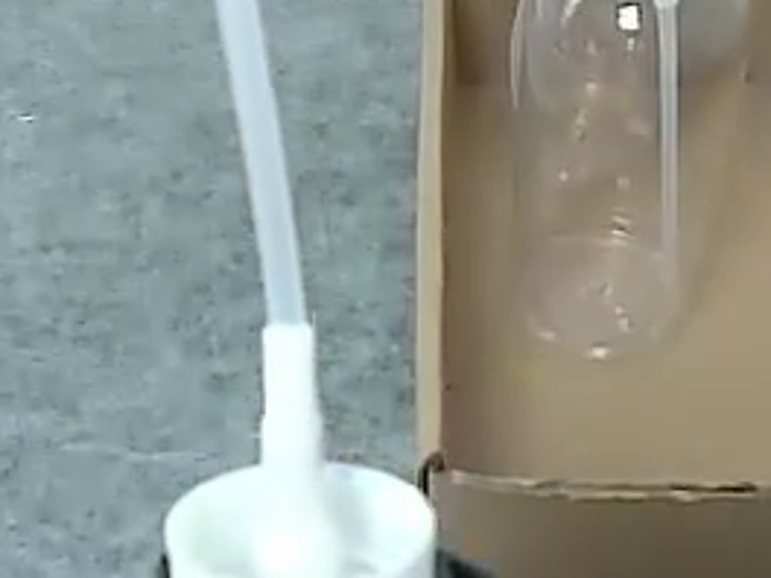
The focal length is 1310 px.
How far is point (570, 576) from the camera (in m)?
0.271
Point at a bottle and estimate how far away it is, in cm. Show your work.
Pixel: (635, 33)
Edge pixels: (527, 16), (745, 33)
Span in pixels = √((745 - 527)² + (33 - 16)²) = 219 px
Real span ≈ 4.5 cm
Distance from the camera = focal length · real span / span in pixels = 1310 · 4.5 / 219 = 26.9 cm
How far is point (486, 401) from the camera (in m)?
0.324
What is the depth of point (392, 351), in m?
0.326
